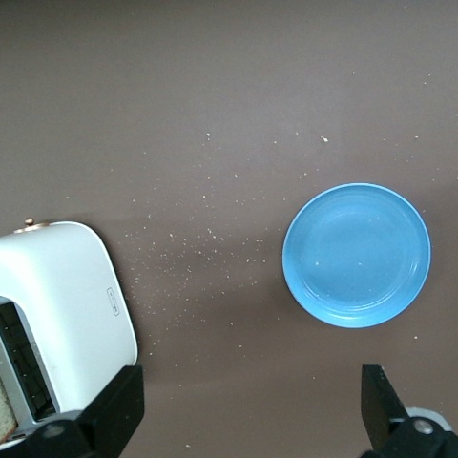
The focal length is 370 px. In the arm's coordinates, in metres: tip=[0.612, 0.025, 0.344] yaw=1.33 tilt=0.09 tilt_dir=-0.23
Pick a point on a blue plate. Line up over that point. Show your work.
Blue plate: at (357, 243)
Spot straight below the gripper: (269, 233)
Error right in the image ≈ 0.120 m
Error up in the image ≈ -0.016 m
Image right, in the arm's axes = (cos(yaw), sin(yaw)) = (cos(1.33), sin(1.33)) = (0.238, 0.971)
Image up, in the arm's axes = (-sin(yaw), cos(yaw)) = (-0.971, 0.238)
Move = error right × image right + error up × image up = 0.120 × (0.238, 0.971) + (-0.016) × (-0.971, 0.238) = (0.044, 0.113) m
Target = tip + move = (0.612, 0.025) + (0.044, 0.113) = (0.656, 0.138) m
Distance to move = √(0.044² + 0.113²) = 0.121 m
Already lined up (within 0.02 m)? 0.121 ≥ 0.02, so no
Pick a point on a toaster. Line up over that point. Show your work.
Toaster: at (48, 309)
Spot straight below the gripper: (269, 233)
Error right in the image ≈ -0.216 m
Error up in the image ≈ -0.044 m
Image right, in the arm's axes = (cos(yaw), sin(yaw)) = (cos(1.33), sin(1.33)) = (0.238, 0.971)
Image up, in the arm's axes = (-sin(yaw), cos(yaw)) = (-0.971, 0.238)
Move = error right × image right + error up × image up = -0.216 × (0.238, 0.971) + (-0.044) × (-0.971, 0.238) = (-0.009, -0.220) m
Target = tip + move = (0.612, 0.025) + (-0.009, -0.220) = (0.603, -0.195) m
Distance to move = √((-0.009)² + (-0.220)²) = 0.220 m
Already lined up (within 0.02 m)? 0.220 ≥ 0.02, so no
